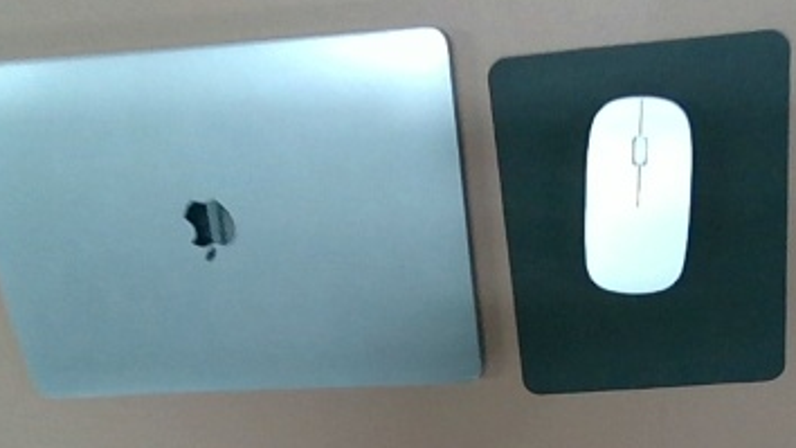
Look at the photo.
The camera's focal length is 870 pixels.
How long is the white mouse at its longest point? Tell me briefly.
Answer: Around 111 mm long.
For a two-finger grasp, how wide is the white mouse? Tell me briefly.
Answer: Around 57 mm, I'd say.
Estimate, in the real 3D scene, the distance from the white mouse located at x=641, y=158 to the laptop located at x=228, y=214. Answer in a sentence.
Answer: I'd say 244 mm.
